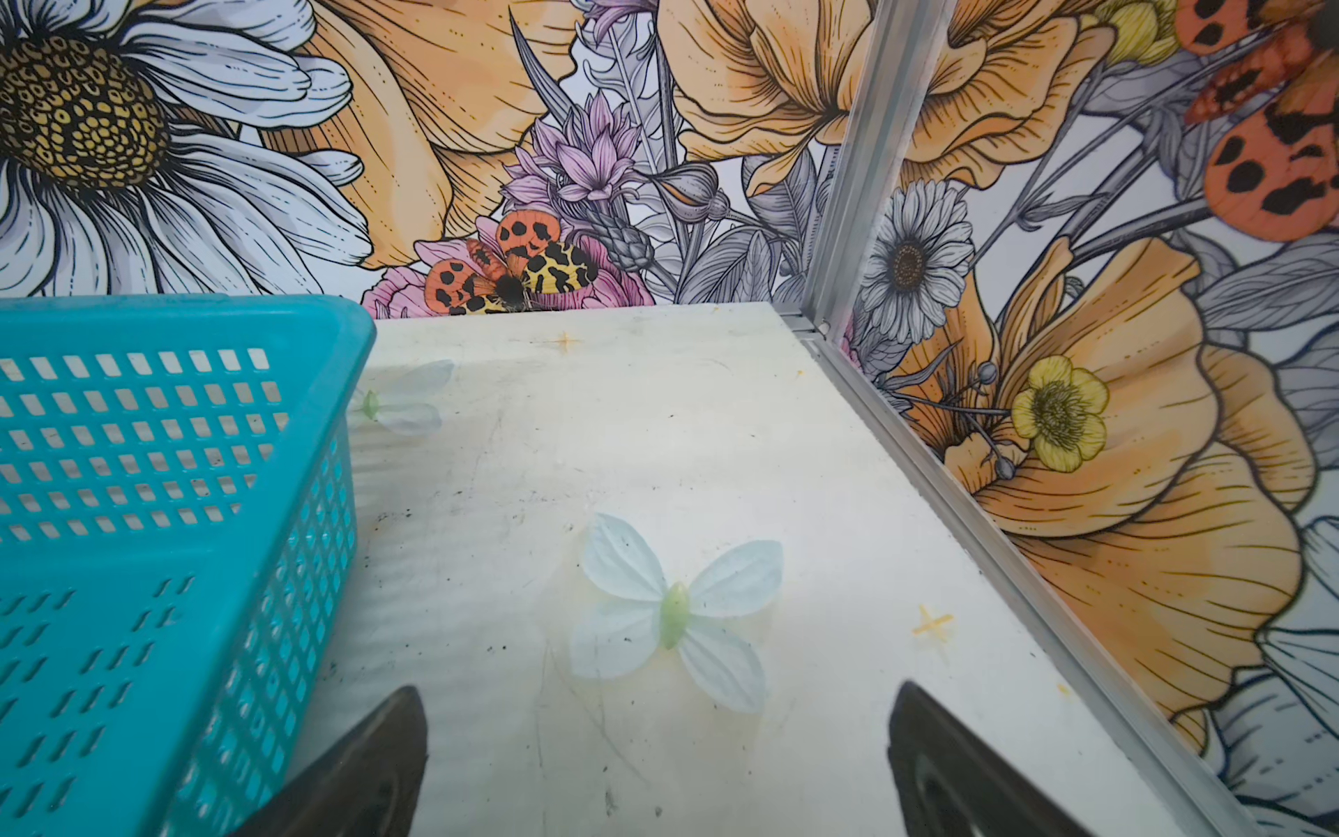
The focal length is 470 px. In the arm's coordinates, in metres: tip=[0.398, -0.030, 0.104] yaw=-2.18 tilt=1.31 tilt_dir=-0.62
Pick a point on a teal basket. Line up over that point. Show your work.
Teal basket: pixel (178, 533)
Where the gripper would land: (638, 830)
Gap right in the picture ≈ -0.219 m
Gap up in the picture ≈ 0.104 m
Picture right, in the arm's axes = (cos(yaw), sin(yaw)) = (cos(-2.18), sin(-2.18)) = (-0.572, -0.820)
Picture up, in the arm's axes = (-sin(yaw), cos(yaw)) = (0.820, -0.572)
Move = gap right × picture right + gap up × picture up = -0.219 × (-0.572, -0.820) + 0.104 × (0.820, -0.572) = (0.211, 0.120) m
New position = tip + move = (0.398, -0.030) + (0.211, 0.120) = (0.609, 0.090) m
Length of the move = √(0.211² + 0.120²) = 0.243 m
Lined up before moving (within 0.02 m)? 0.243 ≥ 0.02, so no
